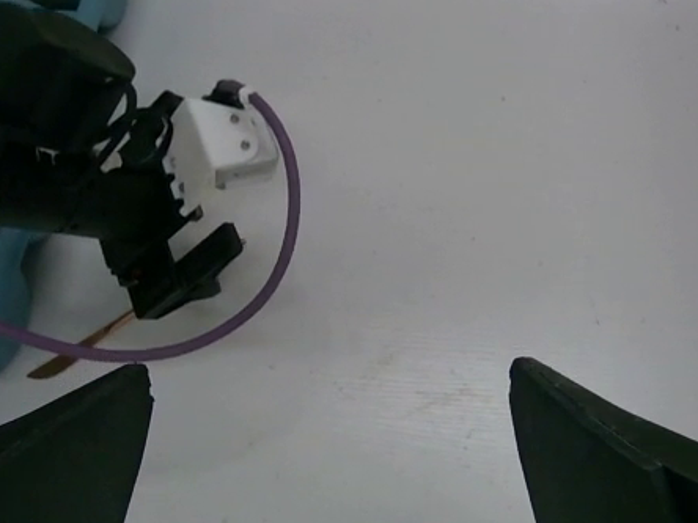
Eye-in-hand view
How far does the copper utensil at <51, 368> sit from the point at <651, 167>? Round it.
My estimate is 55 centimetres.
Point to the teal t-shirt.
I can't see the teal t-shirt here.
